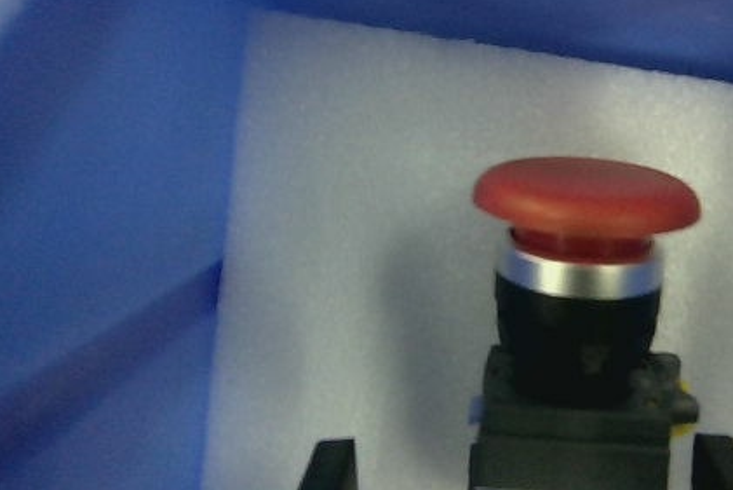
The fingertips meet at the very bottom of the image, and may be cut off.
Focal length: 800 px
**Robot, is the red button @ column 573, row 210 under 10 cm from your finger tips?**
Yes

